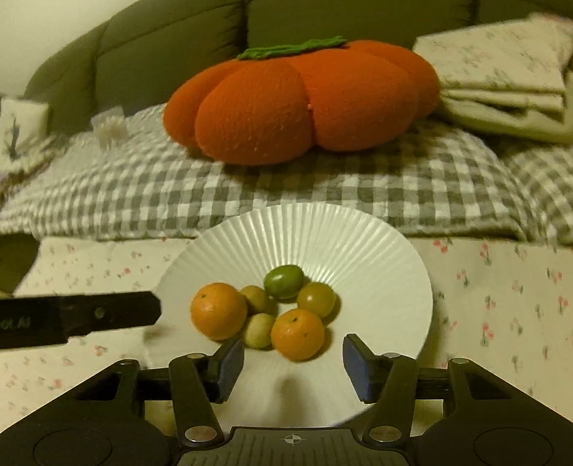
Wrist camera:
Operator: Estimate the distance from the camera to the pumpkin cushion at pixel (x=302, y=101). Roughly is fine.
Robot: About 28 centimeters.
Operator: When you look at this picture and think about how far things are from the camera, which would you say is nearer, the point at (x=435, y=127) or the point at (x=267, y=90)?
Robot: The point at (x=267, y=90).
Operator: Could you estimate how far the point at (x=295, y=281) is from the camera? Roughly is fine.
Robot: About 24 centimeters.
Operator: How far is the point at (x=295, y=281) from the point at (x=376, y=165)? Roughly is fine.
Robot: About 16 centimeters.
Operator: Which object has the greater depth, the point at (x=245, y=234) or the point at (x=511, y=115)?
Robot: The point at (x=511, y=115).
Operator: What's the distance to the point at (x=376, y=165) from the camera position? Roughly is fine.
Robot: About 31 centimeters.
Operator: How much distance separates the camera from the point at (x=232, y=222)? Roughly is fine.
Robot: About 29 centimeters.
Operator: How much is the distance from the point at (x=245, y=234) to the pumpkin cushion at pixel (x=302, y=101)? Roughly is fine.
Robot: About 14 centimeters.
